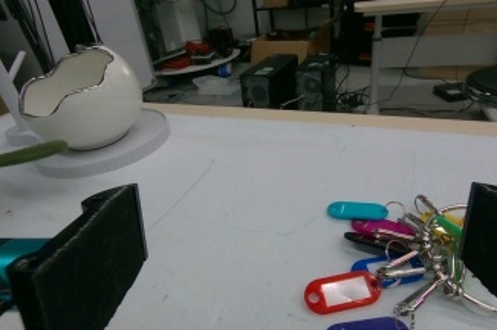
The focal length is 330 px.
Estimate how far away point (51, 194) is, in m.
0.347
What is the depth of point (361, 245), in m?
0.233
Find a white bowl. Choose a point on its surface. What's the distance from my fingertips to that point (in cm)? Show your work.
Where the fingertips would meet: pixel (292, 208), depth ≈ 11.2 cm
White bowl: pixel (80, 103), depth ≈ 34.0 cm
Forward = object depth - fingertip depth = 34.0 - 11.2 = 22.8 cm
Right of the fingertips ≈ -20.0 cm
Down from the fingertips ≈ -9.1 cm
Distance = √(forward² + right² + down²) = √(22.8² + (-20.0)² + (-9.1)²) = 31.7 cm
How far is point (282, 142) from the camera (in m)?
0.382
